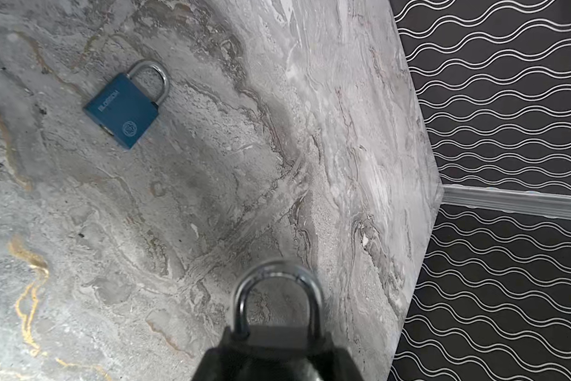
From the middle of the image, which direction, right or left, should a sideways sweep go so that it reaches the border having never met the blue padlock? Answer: right
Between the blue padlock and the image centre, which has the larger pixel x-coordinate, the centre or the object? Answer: the centre
